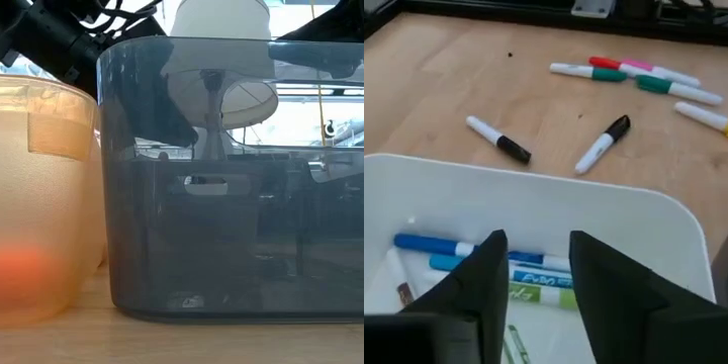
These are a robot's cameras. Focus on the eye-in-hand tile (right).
**Are my finger tips less than 0.06 m off from the white tray at (533, 207)? True or false?**
false

